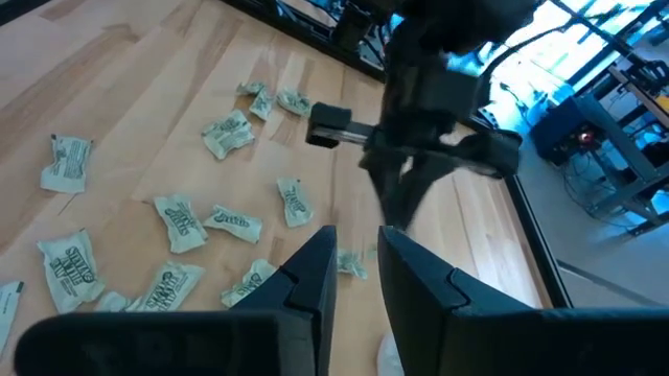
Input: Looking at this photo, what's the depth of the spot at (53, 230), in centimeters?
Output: 24.7 cm
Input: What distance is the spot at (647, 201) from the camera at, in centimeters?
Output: 294.6 cm
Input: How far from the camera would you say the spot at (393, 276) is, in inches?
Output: 3.5 in
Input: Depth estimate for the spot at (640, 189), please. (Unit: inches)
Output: 106.5 in
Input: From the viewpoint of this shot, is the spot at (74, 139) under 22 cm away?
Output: no
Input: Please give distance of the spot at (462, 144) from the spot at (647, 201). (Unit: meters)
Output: 3.743 m
